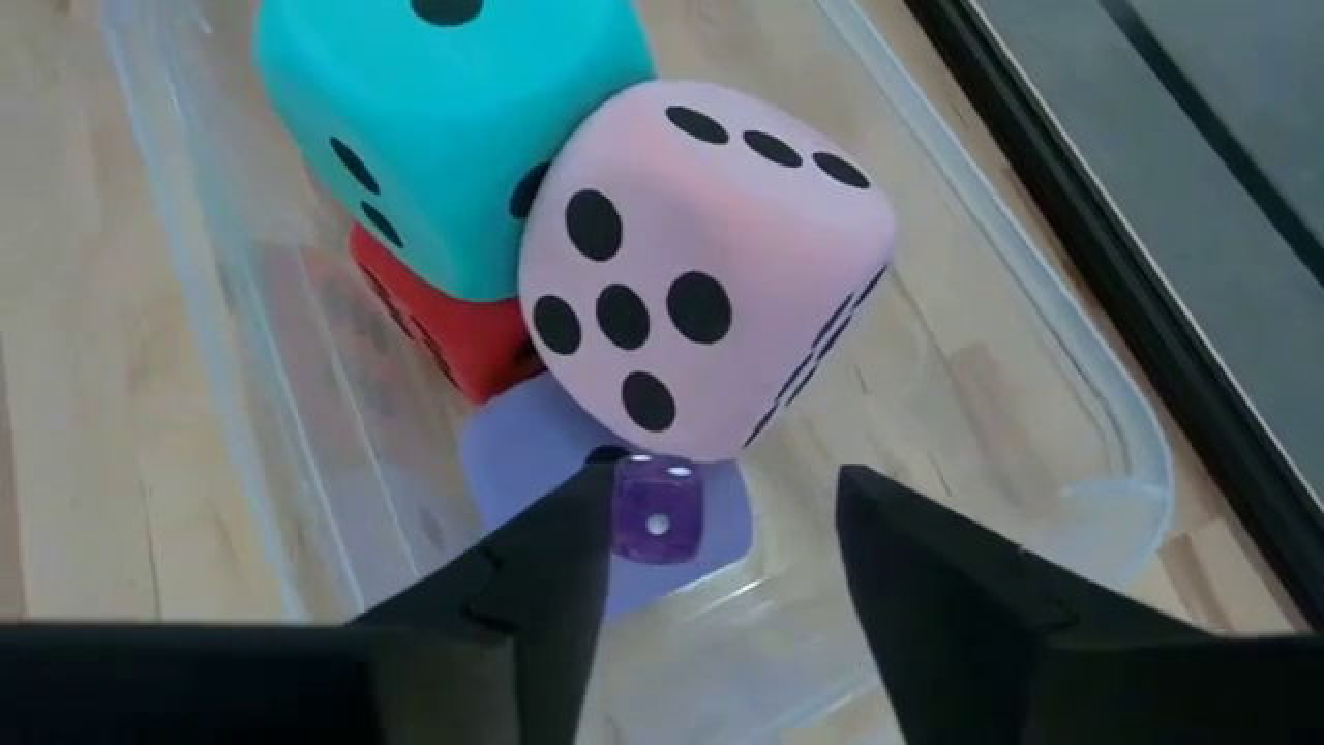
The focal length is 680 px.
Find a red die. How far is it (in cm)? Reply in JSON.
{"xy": [470, 334], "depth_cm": 22.1}
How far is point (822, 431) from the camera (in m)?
0.308
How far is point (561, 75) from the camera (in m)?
0.157
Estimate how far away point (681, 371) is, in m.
0.163
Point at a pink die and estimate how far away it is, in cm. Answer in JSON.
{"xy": [710, 230], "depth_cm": 14.8}
